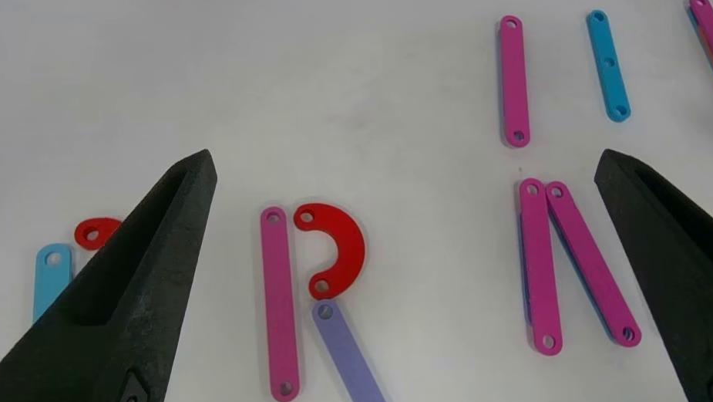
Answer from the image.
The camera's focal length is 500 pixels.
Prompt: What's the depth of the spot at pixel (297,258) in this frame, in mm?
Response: Maybe 351 mm.

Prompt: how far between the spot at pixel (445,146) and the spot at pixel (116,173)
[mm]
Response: roughly 248 mm

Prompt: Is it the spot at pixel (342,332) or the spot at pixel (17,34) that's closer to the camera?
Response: The spot at pixel (342,332), I think.

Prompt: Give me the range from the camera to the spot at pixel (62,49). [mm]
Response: Maybe 396 mm.

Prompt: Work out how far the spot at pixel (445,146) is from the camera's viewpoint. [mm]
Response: 398 mm from the camera.

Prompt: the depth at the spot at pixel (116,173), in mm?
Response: Around 361 mm.

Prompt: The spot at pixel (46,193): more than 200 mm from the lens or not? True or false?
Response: true

